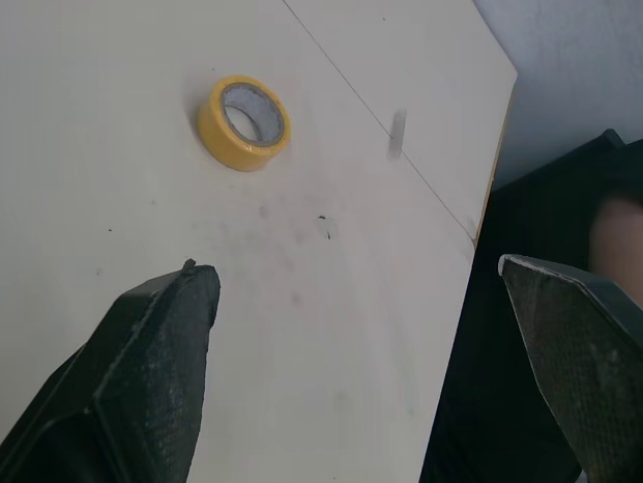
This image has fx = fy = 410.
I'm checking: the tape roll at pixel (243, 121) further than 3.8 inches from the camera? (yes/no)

Yes

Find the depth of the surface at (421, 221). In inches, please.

The distance between the lens and the surface at (421, 221) is 12.5 inches.

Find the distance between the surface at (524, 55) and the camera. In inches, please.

By my estimate, the surface at (524, 55) is 23.7 inches from the camera.

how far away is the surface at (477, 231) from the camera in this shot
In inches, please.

The surface at (477, 231) appears at a camera distance of 14.7 inches.

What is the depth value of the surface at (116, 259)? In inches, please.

The z-distance from the camera to the surface at (116, 259) is 6.1 inches.

